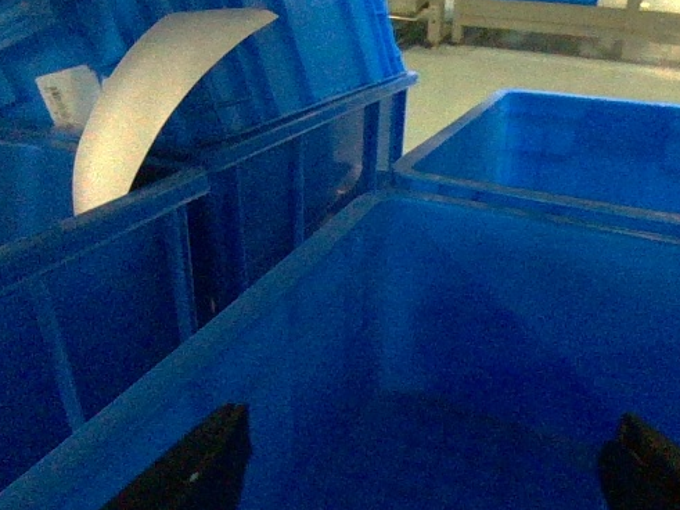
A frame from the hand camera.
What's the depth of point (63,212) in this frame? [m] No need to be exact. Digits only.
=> 0.46
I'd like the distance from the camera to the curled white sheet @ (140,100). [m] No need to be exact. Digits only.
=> 0.37
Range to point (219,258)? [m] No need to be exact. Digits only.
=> 0.45
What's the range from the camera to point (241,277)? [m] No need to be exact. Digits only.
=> 0.47
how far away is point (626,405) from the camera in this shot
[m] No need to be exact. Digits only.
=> 0.34
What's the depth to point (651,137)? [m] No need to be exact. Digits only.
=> 0.64
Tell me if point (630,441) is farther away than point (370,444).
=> no
